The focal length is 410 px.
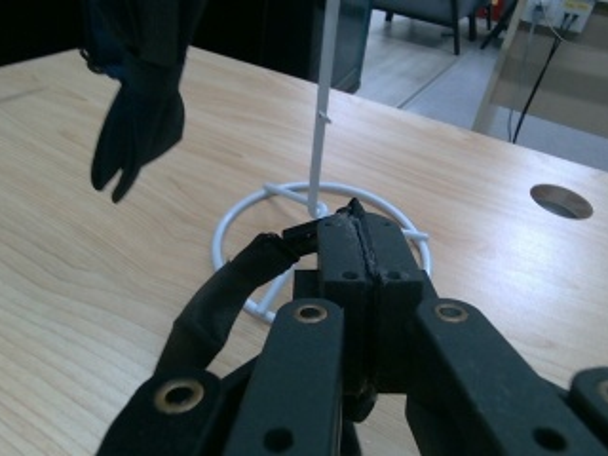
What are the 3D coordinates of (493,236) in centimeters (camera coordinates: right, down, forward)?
(13.5, 0.6, 28.7)

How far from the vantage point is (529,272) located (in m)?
0.261

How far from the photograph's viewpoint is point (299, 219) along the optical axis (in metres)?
0.285

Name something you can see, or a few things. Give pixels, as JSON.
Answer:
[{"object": "strap", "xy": [215, 306]}]

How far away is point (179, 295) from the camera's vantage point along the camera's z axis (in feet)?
0.741

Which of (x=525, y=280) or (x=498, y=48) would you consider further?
(x=498, y=48)

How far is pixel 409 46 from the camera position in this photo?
9.495ft

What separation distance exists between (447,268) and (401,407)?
0.103 m

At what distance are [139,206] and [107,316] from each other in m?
0.093

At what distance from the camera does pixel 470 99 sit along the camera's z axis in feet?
7.229

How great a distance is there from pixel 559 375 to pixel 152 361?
0.201 metres

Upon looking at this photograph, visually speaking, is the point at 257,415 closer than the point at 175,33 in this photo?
Yes

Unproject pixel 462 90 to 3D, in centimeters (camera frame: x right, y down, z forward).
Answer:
(90.9, -78.8, 231.4)

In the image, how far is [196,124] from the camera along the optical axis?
38.1 cm

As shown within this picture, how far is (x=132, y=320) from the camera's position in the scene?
212mm

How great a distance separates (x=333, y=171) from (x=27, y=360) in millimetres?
233

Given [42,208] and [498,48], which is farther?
[498,48]

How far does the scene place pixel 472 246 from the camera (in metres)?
0.278
